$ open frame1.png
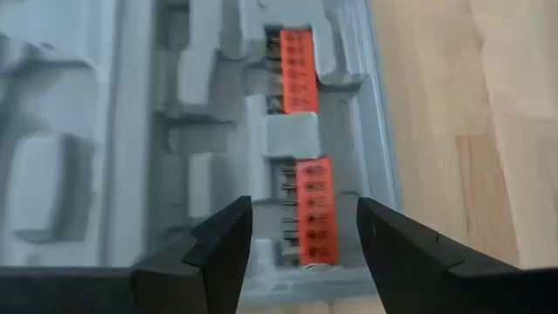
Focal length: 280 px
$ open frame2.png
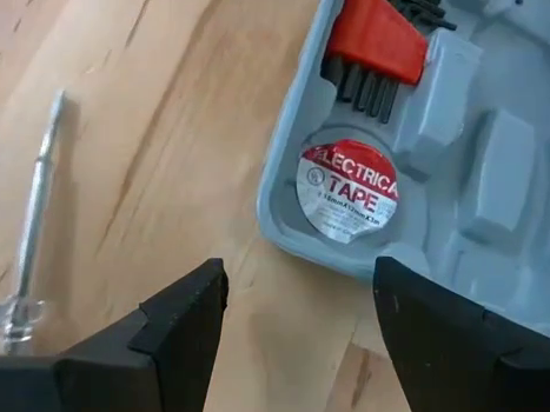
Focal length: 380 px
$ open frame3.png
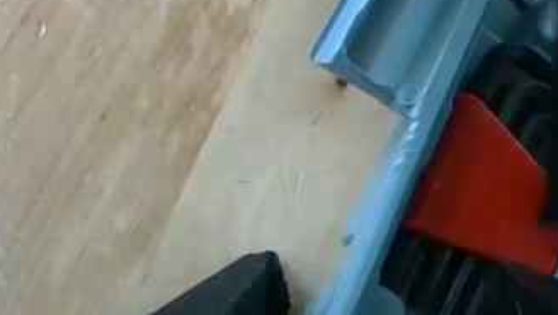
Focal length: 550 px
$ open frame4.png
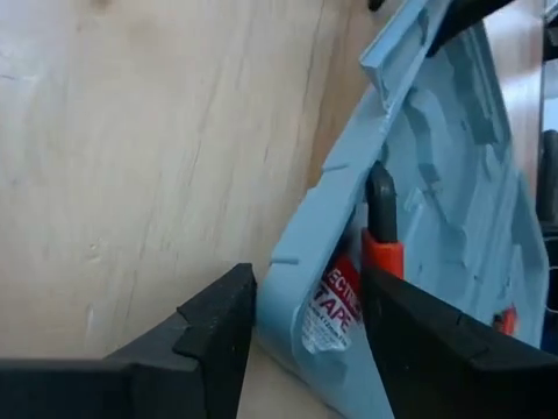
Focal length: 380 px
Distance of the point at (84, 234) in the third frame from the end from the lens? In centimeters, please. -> 11.0 cm.
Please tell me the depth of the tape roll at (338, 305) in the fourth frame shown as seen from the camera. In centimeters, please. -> Estimated at 11.3 cm.
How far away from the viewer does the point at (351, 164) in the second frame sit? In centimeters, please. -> About 11.7 cm from the camera.
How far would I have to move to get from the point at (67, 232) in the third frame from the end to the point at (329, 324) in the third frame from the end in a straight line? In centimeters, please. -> Best guess: 8.6 cm.
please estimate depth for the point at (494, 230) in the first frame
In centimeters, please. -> Depth: 15.5 cm.
